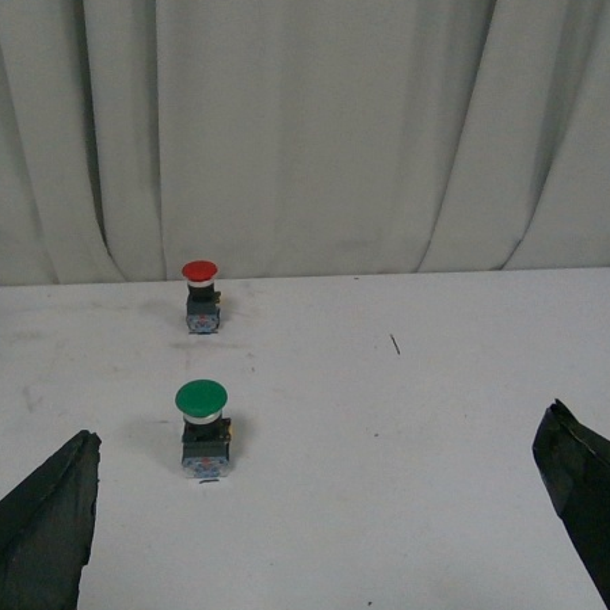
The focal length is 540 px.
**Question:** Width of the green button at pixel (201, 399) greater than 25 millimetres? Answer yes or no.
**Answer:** yes

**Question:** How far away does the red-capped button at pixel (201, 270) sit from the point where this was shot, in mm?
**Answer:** 583 millimetres

